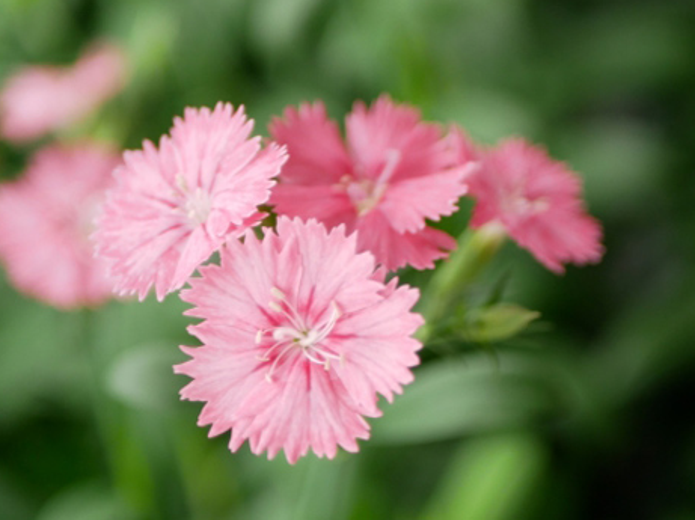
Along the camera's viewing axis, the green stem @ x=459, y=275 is 0.207 m out.
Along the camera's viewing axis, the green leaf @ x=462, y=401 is 0.254 m out.
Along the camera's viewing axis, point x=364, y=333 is 0.172 m out.
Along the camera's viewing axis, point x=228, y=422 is 0.167 m out.
